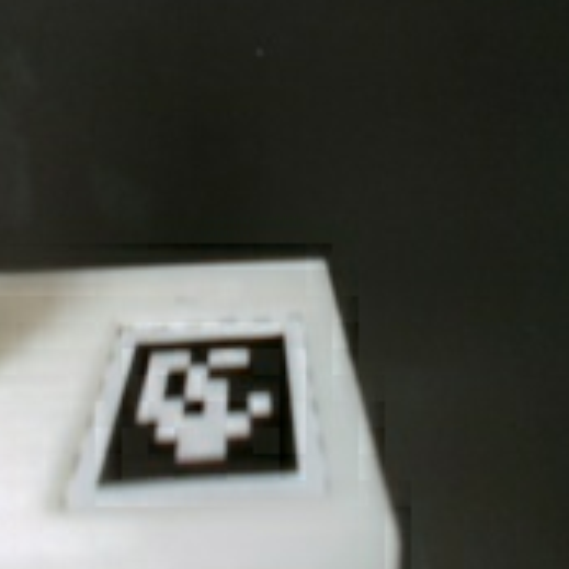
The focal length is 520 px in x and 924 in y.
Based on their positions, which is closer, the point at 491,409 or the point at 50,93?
the point at 50,93

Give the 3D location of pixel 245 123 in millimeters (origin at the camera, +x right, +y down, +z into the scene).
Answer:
(-11, -25, 144)

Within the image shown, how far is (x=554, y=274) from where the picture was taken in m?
0.156

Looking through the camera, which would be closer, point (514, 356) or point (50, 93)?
point (50, 93)

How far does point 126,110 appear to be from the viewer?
0.142 metres

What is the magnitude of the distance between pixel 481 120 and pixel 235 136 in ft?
0.225

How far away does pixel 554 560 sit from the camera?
17.5 centimetres

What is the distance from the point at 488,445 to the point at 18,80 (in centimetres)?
15.1

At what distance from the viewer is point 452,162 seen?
149 mm

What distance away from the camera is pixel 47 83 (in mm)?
140

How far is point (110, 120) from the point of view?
0.468ft

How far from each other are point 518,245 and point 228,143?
8.5cm

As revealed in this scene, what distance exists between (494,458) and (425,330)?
0.034 meters

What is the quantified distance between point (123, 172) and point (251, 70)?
4.0 centimetres

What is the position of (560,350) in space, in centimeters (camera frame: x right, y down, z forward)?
(8.3, 1.1, 16.1)

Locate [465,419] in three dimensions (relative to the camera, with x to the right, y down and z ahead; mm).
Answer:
(56, 23, 164)

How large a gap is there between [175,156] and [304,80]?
3.8 cm

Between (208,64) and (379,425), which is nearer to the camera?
(208,64)

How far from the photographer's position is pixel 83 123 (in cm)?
14.3

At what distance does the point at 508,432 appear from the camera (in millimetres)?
165

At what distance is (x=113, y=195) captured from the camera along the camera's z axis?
147 millimetres
